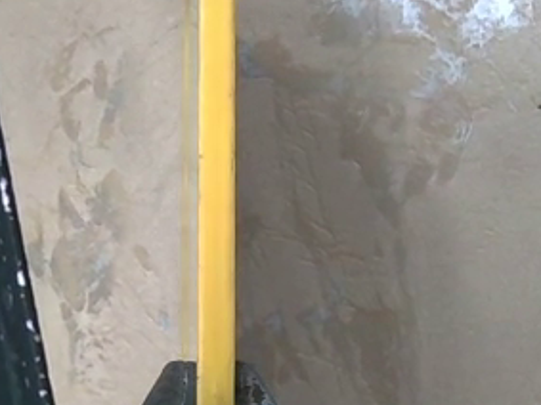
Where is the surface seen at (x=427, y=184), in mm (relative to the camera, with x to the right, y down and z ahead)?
(57, -6, 283)

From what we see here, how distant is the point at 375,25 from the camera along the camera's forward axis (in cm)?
30.2

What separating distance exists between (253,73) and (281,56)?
0.014 metres

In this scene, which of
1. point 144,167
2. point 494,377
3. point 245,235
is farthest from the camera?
point 144,167

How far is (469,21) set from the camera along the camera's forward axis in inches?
11.24

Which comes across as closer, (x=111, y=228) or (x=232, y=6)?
(x=232, y=6)

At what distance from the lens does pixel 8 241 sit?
369 millimetres

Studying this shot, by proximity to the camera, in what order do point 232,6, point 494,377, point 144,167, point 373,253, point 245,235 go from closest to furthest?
point 232,6
point 494,377
point 373,253
point 245,235
point 144,167

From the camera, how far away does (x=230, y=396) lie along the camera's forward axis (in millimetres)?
109

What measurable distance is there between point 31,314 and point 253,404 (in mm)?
270

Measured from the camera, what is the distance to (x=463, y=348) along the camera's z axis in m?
0.268

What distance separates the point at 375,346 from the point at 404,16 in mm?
125

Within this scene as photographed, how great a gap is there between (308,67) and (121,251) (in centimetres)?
11.6

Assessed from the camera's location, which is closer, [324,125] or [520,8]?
[520,8]

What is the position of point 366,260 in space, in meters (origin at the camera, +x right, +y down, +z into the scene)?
(0.036, 0.023, 0.289)

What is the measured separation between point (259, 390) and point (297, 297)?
0.585 feet

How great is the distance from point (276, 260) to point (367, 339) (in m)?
0.049

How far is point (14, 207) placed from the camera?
1.224ft

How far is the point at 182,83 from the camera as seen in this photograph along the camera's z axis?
0.339m

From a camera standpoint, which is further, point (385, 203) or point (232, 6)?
point (385, 203)

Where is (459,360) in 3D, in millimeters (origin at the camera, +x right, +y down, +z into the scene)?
(67, 56, 267)

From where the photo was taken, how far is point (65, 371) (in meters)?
0.345

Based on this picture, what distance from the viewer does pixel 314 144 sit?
305 mm
